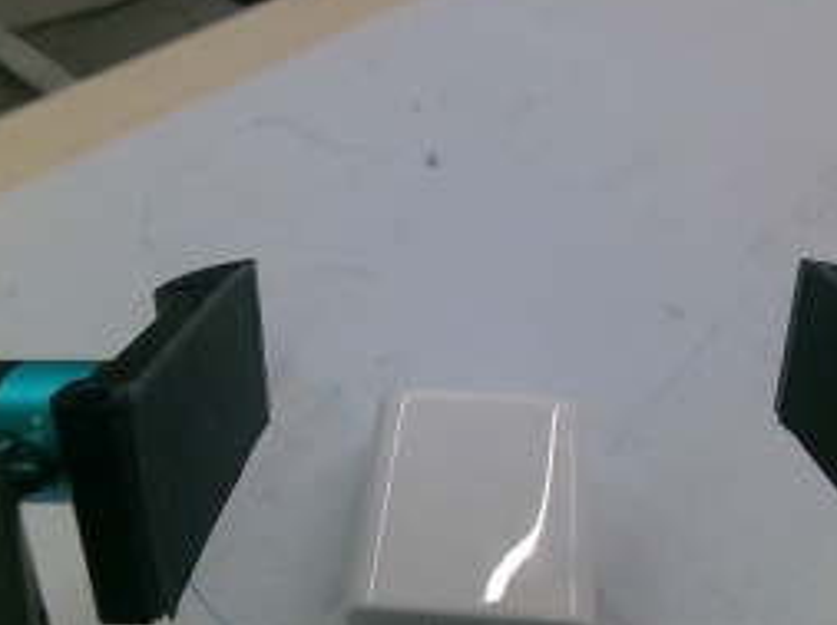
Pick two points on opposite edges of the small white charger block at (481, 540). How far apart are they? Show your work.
Physical span ≈ 4.4 cm
Edges: (355, 540), (587, 540)
Apparent span = 587 − 355 = 232 px
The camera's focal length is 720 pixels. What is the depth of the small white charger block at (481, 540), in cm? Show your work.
Distance from the camera = focal length × physical span / apparent span = 720 × 4.4 / 232 = 13.7 cm
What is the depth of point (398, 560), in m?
0.131
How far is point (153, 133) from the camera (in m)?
0.262
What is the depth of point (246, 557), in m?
0.159
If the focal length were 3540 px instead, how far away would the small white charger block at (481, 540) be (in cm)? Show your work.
Distance from the camera = focal length × physical span / apparent span = 3540 × 4.4 / 232 = 67.1 cm
